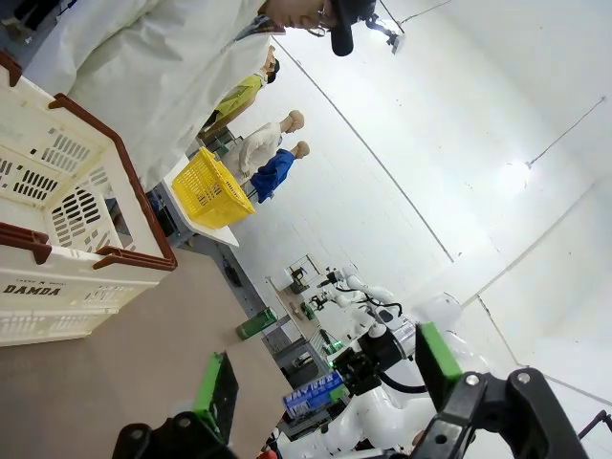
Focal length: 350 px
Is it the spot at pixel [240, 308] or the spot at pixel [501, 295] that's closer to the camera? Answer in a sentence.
In the depth comparison of the spot at pixel [240, 308] and the spot at pixel [501, 295], the closer one is the spot at pixel [240, 308].
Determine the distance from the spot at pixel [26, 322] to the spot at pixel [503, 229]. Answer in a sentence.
distance from the spot at pixel [26, 322] to the spot at pixel [503, 229] is roughly 4.67 meters
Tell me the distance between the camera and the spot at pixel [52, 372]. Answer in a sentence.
The camera sees the spot at pixel [52, 372] at a depth of 0.34 meters.
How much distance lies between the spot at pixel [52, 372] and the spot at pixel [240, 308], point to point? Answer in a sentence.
The real-world distance between the spot at pixel [52, 372] and the spot at pixel [240, 308] is approximately 0.89 meters.
